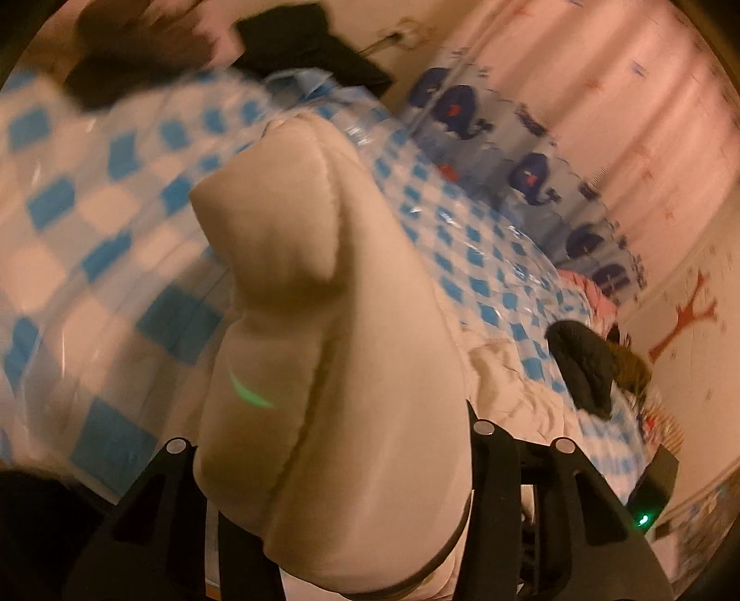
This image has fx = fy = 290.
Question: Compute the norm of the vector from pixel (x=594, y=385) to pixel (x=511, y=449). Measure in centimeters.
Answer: approx. 79.1 cm

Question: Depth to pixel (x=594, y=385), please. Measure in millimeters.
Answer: approx. 571 mm

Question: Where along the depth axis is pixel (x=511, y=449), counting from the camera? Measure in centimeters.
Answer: approx. 6.5 cm

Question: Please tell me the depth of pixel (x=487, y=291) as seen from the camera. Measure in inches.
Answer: approx. 25.5 in

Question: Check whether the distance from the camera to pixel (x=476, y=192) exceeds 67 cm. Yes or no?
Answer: yes

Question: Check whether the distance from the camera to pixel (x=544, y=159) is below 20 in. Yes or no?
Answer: no

